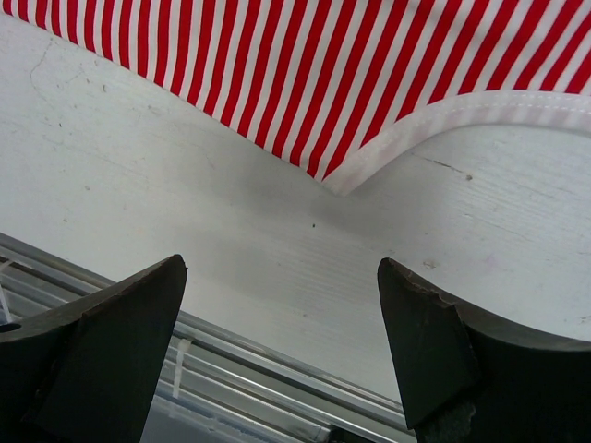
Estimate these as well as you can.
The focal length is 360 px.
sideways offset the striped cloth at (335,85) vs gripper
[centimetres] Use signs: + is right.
+2.3
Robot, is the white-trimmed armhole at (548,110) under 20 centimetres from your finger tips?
yes
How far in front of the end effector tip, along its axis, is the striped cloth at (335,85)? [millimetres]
64
